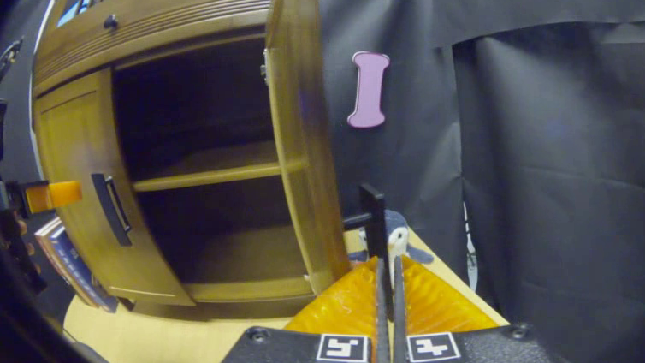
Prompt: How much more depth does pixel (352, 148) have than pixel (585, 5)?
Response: by 79.0 centimetres

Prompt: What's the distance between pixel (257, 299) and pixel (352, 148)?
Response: They're about 71.3 centimetres apart.

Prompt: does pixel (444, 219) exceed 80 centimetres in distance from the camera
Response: Yes

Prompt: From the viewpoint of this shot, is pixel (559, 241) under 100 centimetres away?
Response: Yes

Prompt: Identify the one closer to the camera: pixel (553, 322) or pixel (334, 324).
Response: The nearer one is pixel (334, 324).

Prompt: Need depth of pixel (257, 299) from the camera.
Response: 50.3 centimetres, roughly.

